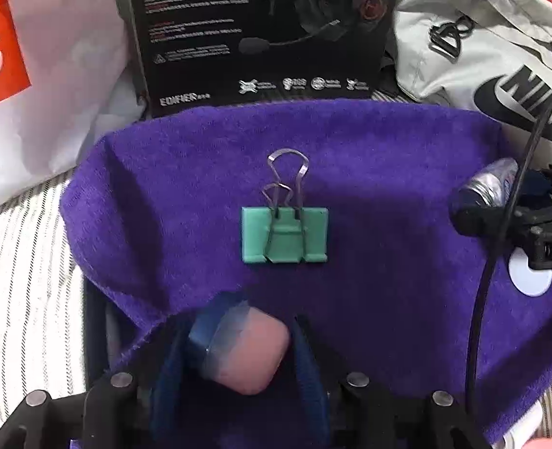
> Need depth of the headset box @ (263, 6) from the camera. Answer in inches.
6.7 in
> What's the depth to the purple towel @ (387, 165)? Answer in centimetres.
19.9 cm
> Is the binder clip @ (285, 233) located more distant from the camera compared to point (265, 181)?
no
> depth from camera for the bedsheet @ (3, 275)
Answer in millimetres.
126 mm
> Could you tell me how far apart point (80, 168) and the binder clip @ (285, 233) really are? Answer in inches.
4.6 in
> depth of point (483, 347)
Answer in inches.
5.0 in
